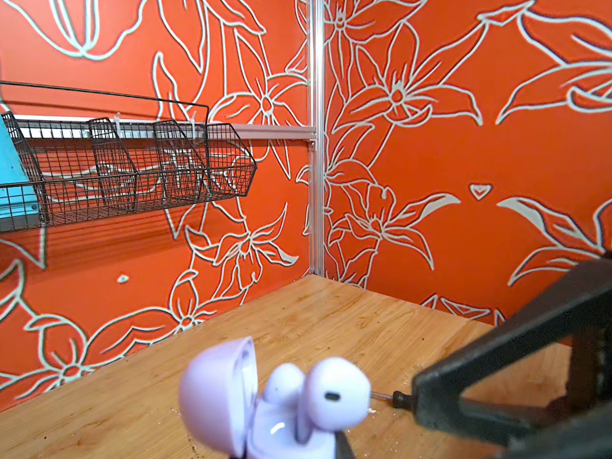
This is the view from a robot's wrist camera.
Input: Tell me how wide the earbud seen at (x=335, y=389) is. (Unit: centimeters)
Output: The earbud seen at (x=335, y=389): about 1.6 centimeters.
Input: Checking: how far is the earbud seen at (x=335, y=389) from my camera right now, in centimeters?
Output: 7.5 centimeters or so.
